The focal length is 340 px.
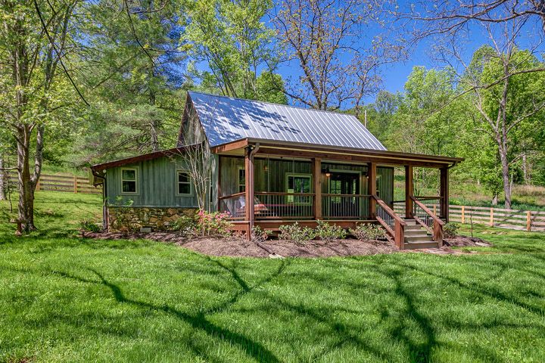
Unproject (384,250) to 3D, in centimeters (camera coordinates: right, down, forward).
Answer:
(332, 204, 989)

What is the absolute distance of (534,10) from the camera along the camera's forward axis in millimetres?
7266

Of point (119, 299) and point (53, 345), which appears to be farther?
point (119, 299)

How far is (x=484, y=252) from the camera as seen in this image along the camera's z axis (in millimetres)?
9969

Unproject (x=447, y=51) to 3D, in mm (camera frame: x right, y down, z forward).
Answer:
(4819, -3591, 9219)

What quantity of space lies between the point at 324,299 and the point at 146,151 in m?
18.7

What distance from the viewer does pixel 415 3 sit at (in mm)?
7852

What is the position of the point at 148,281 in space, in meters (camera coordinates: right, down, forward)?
(-1.96, 1.59, 5.32)

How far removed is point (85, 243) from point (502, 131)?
83.9 feet

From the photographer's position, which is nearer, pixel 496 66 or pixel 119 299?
pixel 119 299

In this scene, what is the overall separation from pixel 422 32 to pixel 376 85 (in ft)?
53.4

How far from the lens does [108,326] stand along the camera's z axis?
353 centimetres

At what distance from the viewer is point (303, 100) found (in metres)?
25.1

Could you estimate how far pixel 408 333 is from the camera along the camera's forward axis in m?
3.58

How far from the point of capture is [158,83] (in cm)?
1866

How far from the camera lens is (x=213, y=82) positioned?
26781 mm

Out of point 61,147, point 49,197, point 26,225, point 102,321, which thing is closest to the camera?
point 102,321

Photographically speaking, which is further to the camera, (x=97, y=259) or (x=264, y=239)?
(x=264, y=239)

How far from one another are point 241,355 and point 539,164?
38201 mm

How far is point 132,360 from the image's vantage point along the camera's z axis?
2.84m

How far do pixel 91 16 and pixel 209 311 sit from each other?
39.0 feet

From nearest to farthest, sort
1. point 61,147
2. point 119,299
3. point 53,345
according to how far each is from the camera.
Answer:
point 53,345 → point 119,299 → point 61,147

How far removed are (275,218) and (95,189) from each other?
19.4 meters
